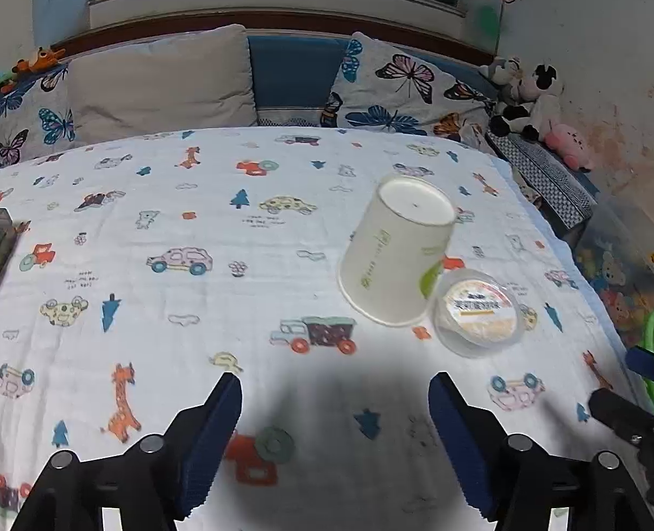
What is the distance between the camera and the point at (403, 37)? (Unit: centimeters)

119 cm.

Camera-to-point at (389, 12) range? (Unit: centimeters)

141 cm.

How far off is the point at (284, 459) from whoever took this picture? (Unit: centimeters)

16 cm.

How far into the scene is the point at (605, 365), counting from the camera? (Unit: centimeters)

22 cm.

The point at (79, 475) is how far from the camera? (Unit: centimeters)

5 cm.

Can you measure the point at (403, 473) to the point at (389, 12)? (Unit: centimeters)

197 cm.

